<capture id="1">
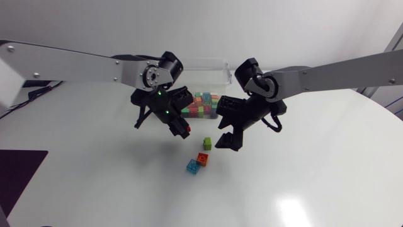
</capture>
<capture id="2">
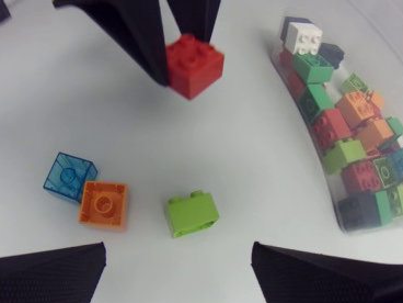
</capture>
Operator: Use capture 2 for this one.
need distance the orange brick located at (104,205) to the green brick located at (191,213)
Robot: about 2.6 in
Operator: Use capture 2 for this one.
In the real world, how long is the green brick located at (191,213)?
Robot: about 1.3 in
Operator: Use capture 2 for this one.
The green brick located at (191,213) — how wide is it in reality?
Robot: about 0.9 in
